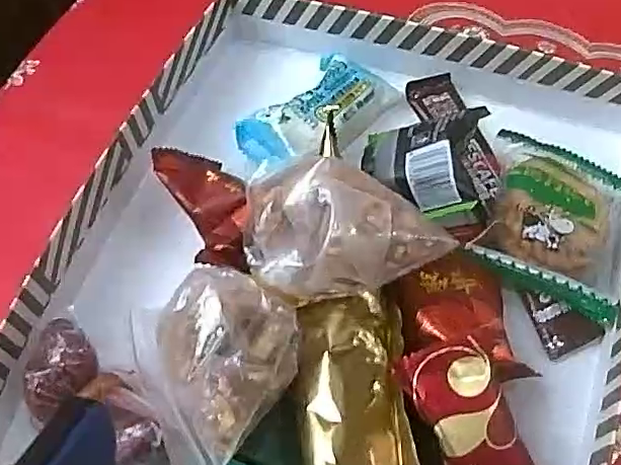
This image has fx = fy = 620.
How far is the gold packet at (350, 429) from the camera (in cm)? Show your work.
Actual size ≈ 3.6 cm
Endpoints: (300, 437), (408, 421)
Apparent size = √((408 - 300)² + (437 - 421)²) = 109 px
Distance = focal length × actual size / apparent size = 620 × 3.6 / 109 = 20.5 cm
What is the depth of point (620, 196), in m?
0.263
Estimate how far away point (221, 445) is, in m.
0.177
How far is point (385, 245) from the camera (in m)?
0.197
